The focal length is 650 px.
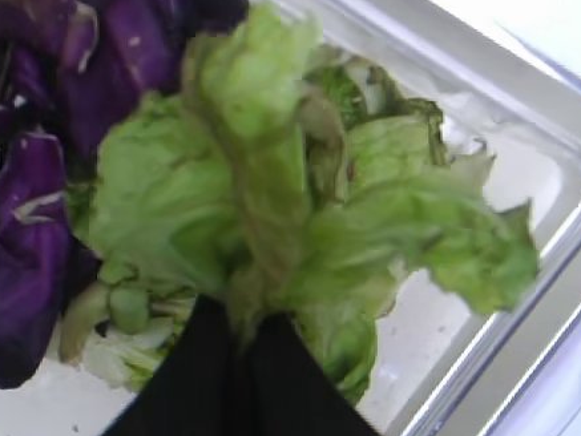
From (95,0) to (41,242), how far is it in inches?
2.63

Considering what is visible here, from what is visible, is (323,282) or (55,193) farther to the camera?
(55,193)

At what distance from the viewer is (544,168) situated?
7.57 inches

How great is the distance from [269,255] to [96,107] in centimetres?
7.7

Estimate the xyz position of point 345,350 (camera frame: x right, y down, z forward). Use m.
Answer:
(0.014, 0.035, 0.177)

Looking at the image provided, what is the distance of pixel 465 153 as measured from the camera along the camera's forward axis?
180mm

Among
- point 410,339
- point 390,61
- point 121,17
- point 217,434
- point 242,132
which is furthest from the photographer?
point 410,339

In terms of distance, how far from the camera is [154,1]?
15.1 cm

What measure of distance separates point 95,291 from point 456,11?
0.117 metres

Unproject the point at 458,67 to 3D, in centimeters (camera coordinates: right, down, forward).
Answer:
(4.4, -3.9, 17.1)

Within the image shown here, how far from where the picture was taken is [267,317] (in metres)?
0.106

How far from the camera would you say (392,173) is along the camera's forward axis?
6.64 inches

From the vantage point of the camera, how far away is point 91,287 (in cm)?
17.0

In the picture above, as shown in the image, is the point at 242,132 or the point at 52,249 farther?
the point at 52,249

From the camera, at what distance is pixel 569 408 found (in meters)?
0.219

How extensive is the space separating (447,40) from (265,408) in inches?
4.63

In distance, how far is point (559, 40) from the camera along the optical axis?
0.182 metres

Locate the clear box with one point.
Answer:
[559, 267]
